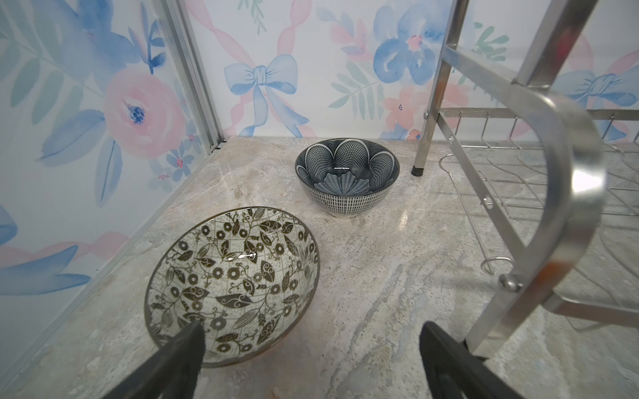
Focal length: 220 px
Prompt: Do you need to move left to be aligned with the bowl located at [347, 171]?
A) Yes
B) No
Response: B

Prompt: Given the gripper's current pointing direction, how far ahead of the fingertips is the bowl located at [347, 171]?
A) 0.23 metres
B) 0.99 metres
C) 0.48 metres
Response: A

